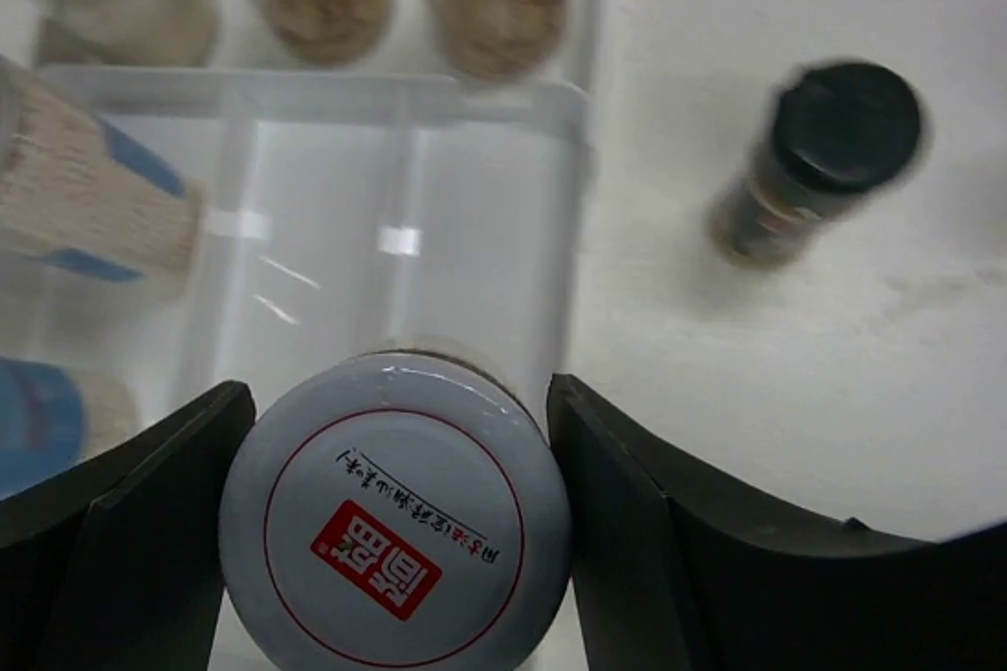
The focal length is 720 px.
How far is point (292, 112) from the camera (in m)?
0.345
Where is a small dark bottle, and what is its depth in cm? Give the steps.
Pixel: (842, 140)
Opposite edges: (774, 115), (849, 211)
Apparent size = √((849 − 774)² + (211 − 115)²) = 122 px
Physical size ≈ 3.6 cm
Distance = focal length × physical size ÷ apparent size = 720 × 3.6 ÷ 122 = 21.2 cm
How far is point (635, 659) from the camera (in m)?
0.090
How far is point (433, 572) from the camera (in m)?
0.121
